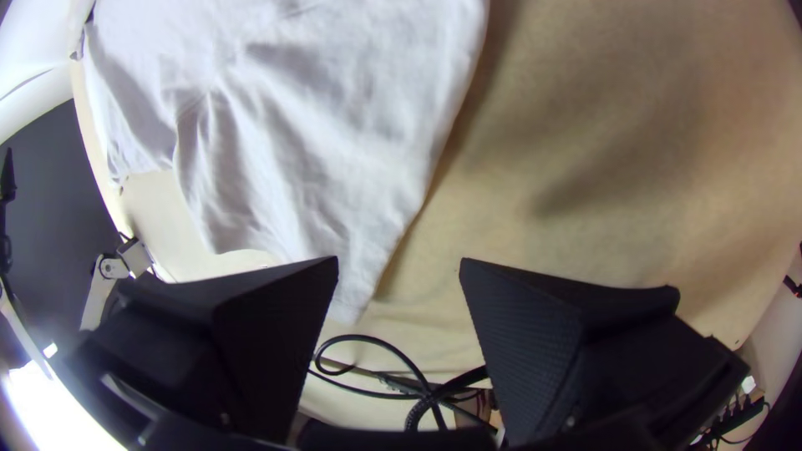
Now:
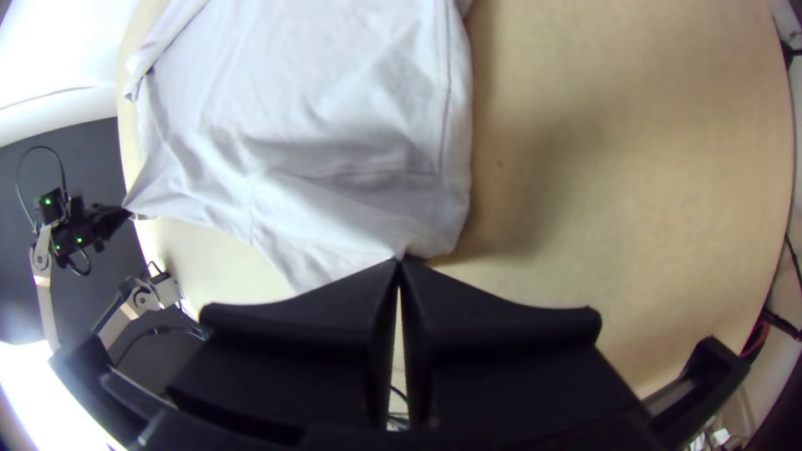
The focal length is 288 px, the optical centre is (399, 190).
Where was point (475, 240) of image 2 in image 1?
[497, 89]
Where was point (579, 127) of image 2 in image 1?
out of view
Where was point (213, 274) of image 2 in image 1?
[166, 223]
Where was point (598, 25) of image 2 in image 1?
out of view
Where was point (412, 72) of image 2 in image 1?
out of view
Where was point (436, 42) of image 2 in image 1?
out of view
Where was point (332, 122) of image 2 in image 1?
out of view
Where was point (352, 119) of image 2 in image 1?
out of view
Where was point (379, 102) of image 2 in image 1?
out of view
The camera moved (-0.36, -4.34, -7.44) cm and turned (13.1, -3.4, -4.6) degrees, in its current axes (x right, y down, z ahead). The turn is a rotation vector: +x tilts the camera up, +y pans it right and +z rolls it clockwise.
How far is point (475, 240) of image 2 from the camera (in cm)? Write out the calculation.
Same point in image 1: (497, 89)
Lens distortion: too large to triangulate
Depth ≈ 17.6 cm
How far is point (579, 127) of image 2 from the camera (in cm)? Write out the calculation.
Same point in image 1: out of view, so can't triangulate
Depth ≈ 13.6 cm
